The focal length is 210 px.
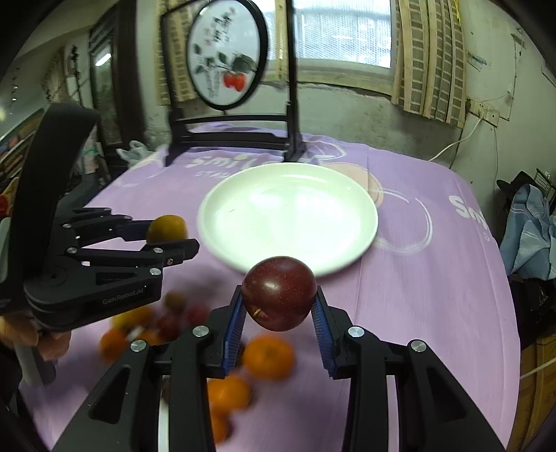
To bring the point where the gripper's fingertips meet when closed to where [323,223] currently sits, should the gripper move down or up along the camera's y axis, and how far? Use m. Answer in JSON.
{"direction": "up", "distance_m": 0.056}

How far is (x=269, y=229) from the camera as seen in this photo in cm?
30.6

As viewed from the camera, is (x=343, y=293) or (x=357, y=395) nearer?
(x=357, y=395)

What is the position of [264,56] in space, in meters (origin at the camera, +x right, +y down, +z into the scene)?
(-0.026, -0.319, 0.277)

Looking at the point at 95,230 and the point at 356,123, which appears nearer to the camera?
the point at 95,230

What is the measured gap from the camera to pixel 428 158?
825 mm

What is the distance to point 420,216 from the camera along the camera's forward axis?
0.300 meters

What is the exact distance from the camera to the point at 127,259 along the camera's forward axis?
10.3 centimetres

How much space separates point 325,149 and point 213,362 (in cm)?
51.7

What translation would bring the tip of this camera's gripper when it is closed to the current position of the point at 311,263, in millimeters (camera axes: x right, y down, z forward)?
(37, -5, 124)

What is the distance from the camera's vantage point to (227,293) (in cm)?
23.8

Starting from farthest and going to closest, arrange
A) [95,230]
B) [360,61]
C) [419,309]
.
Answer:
[360,61], [419,309], [95,230]

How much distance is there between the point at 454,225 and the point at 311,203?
0.263 meters

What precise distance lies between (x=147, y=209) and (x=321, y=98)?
0.910 m

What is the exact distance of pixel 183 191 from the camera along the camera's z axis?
39.4 cm

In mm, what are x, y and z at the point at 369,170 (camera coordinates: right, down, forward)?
(186, -137, 398)

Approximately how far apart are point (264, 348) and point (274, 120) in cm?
42.0

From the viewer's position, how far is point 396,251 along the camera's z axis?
0.260m

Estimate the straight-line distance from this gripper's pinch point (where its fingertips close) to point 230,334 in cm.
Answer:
5.5

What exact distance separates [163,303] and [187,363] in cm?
20.6

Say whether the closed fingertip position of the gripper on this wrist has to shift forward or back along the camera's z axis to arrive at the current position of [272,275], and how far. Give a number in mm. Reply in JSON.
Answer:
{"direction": "back", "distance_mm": 27}

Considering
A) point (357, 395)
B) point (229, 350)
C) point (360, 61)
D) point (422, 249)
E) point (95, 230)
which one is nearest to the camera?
point (357, 395)

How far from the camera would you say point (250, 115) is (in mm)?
418

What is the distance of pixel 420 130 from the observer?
0.756 metres

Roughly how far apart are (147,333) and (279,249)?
19.1 cm

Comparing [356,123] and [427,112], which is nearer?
[427,112]

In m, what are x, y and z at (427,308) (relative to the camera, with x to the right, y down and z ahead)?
(0.174, 0.084, 0.198)
